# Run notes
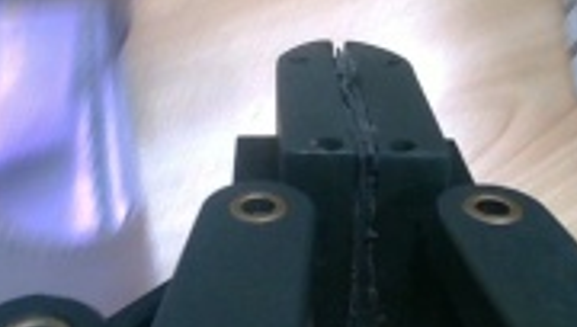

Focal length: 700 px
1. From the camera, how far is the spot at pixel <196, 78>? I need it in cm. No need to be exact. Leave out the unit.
17
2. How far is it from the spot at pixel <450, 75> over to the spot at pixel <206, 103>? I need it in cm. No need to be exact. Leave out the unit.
7
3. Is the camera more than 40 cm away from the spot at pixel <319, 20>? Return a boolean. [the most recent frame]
False
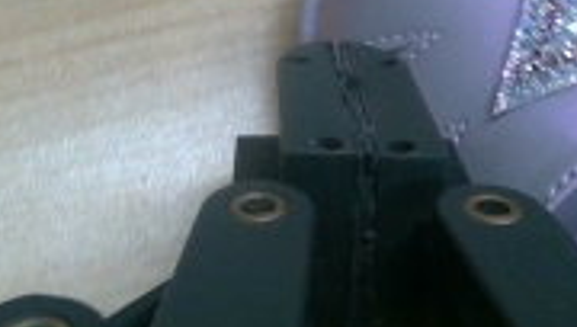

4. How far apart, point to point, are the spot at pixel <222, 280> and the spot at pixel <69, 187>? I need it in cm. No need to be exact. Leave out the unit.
6
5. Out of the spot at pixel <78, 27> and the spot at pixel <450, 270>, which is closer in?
spot at pixel <450, 270>
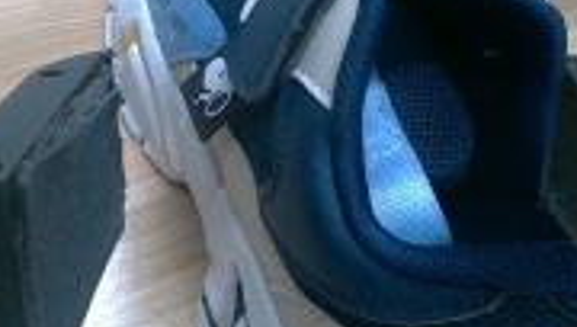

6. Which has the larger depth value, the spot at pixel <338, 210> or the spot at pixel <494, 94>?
spot at pixel <494, 94>
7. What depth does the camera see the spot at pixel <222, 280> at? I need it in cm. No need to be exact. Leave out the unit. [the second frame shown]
7
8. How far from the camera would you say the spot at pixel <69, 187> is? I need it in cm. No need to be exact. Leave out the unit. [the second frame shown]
12
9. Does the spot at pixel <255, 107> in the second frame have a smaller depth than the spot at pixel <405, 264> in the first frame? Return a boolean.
False
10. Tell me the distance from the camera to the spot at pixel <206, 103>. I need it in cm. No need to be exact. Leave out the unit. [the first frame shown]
17
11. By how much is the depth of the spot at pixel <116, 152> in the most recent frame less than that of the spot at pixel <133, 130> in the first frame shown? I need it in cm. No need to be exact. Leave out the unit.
6
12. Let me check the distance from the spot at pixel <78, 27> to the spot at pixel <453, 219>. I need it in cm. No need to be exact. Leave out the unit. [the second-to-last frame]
8
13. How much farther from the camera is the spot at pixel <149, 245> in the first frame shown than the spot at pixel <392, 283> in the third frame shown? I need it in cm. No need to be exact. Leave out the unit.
3
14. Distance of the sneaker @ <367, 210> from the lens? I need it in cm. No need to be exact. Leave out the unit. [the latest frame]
13
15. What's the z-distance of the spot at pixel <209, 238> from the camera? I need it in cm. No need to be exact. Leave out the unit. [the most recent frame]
18
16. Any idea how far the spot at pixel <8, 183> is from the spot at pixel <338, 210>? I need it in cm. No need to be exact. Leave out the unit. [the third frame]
7
